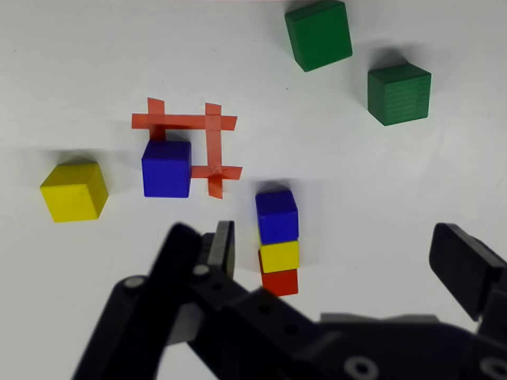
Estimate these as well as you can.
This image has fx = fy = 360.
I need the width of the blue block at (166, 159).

Approximately 2.0 in.

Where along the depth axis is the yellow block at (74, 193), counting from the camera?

Approximately 15.6 in.

